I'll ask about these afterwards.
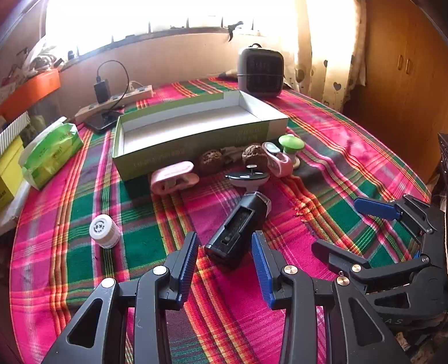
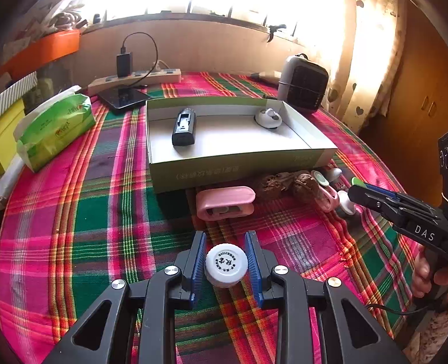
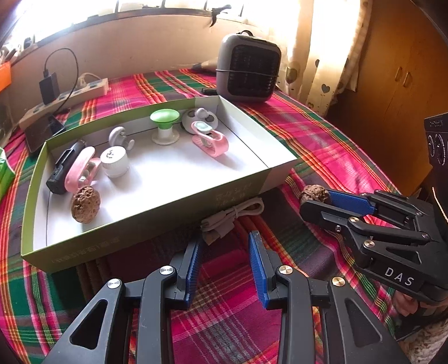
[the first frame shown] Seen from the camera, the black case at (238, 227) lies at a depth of 129 millimeters.
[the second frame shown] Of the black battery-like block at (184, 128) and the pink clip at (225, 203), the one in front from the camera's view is the pink clip.
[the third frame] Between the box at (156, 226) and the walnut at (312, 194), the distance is 123 millimeters.
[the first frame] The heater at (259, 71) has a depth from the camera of 360 millimeters.
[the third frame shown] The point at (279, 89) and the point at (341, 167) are 330 millimeters apart.
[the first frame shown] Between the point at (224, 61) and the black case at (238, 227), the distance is 705 millimeters.
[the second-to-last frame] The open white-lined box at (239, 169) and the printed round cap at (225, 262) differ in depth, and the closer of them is the printed round cap.
